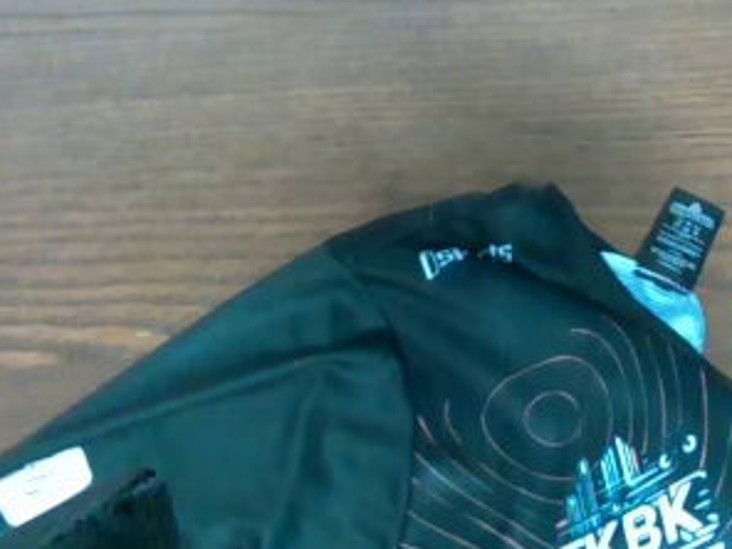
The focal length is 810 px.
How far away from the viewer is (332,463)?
37.3 cm

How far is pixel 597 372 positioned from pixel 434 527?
0.325 ft

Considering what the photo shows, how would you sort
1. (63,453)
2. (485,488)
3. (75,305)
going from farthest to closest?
(75,305) > (63,453) > (485,488)

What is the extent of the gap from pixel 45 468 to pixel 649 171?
0.316 meters

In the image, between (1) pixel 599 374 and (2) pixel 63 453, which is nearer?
(1) pixel 599 374

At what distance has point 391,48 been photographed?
0.453 m

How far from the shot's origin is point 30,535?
0.275 ft

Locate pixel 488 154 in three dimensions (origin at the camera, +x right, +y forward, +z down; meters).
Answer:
(0.065, 0.419, -0.063)

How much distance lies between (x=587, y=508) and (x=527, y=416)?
0.048m

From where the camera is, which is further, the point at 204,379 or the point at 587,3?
the point at 587,3

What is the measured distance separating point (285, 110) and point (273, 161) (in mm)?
32

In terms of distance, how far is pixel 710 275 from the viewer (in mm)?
375

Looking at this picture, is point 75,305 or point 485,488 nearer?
point 485,488

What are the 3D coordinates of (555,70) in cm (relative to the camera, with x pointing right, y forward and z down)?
(10.5, 43.2, -11.4)

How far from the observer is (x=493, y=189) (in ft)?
1.347

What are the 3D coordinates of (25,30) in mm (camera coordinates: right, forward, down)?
(-187, 492, -138)

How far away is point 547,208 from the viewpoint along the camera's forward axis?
1.301 feet

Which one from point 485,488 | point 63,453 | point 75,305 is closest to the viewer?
point 485,488

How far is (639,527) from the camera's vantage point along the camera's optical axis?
33.4 cm

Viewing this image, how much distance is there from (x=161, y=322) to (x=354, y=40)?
184 millimetres

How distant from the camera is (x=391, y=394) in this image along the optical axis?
0.379m

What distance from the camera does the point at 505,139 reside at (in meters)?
0.421

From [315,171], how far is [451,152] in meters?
0.071
